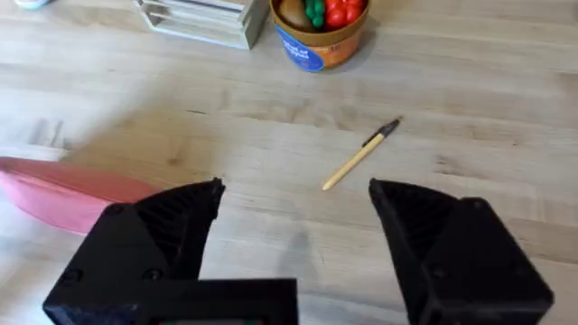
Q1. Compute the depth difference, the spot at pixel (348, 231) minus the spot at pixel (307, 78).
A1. Around -8.7 centimeters

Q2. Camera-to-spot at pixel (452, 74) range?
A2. Around 49.4 centimeters

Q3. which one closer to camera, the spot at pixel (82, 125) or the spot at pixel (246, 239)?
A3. The spot at pixel (246, 239)

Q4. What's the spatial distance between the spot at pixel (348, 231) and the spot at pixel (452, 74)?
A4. Around 28.5 centimeters

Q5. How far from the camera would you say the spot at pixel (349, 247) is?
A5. Around 41.8 centimeters

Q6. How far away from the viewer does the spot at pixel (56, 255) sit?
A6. Around 45.1 centimeters

